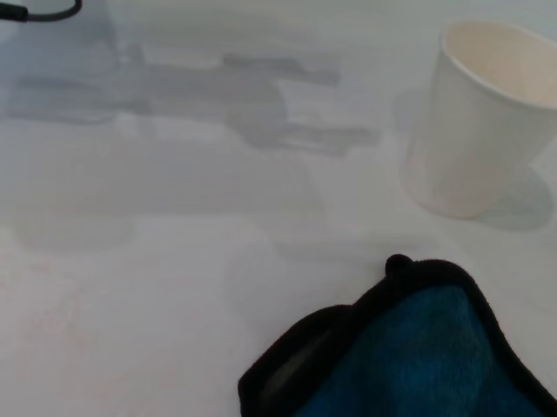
Input: In this picture, how far from the camera is the spot at pixel [303, 254], in inches?
Output: The depth is 9.5in.
Input: quick q: the spot at pixel [480, 33] under 4.4in from the cam? True or false?
Output: False
Input: what depth is the spot at pixel [336, 266] at
Report lengths in inches.
Output: That's 9.4in.
Input: distance the spot at pixel [303, 254] and the spot at pixel [493, 301]
Report lengths in inches.
Output: Around 3.5in, point to point.
Input: i need the depth for the spot at pixel [91, 16]
Report lengths in inches.
Output: Around 13.0in.
Input: Report the depth value at the spot at pixel [20, 184]. Report lengths in inches.
Output: About 9.4in.
Input: depth from camera for the spot at pixel [493, 301]
Report lengths in inches.
Output: About 9.5in from the camera.
Input: From the camera, how far is the spot at pixel [132, 206], in inches?
Output: The camera is 9.5in from the spot at pixel [132, 206].
